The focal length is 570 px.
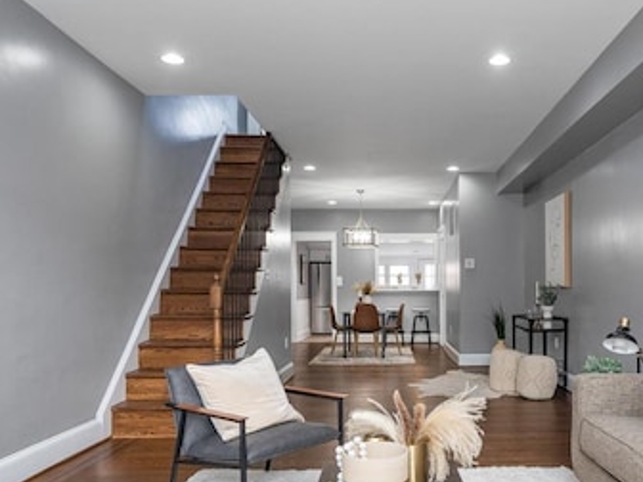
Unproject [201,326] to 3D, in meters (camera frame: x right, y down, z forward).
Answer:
(-0.98, 0.73, 4.92)

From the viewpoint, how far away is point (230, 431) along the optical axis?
2.73 metres

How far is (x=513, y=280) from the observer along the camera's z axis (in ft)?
24.3

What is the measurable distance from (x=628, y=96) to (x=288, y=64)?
7.45 feet

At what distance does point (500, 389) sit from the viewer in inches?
214

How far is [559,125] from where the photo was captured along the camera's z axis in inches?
179

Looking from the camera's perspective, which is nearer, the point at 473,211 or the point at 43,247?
the point at 43,247

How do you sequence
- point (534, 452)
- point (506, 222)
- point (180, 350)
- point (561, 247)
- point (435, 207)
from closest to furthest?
point (534, 452)
point (180, 350)
point (561, 247)
point (506, 222)
point (435, 207)

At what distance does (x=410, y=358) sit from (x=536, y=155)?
3.97m

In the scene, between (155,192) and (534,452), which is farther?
(155,192)

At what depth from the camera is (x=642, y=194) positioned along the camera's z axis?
12.4 feet

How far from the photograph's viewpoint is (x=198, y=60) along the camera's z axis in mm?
4101

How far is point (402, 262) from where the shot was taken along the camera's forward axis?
40.5 ft

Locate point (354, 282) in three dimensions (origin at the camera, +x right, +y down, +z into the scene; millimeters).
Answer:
(736, 874, 11659)

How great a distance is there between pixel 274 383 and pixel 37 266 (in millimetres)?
1642

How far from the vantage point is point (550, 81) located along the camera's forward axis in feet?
13.5

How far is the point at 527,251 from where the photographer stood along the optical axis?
7.30m

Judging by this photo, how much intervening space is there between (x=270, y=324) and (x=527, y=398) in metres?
2.84

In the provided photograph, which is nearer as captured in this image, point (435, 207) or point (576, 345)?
point (576, 345)

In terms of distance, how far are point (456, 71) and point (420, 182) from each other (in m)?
4.43

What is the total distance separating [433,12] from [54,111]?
93.9 inches

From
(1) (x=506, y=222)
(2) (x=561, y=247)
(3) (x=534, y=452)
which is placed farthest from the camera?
(1) (x=506, y=222)

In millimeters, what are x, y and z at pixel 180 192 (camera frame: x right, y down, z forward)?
(-1359, -459, 5982)
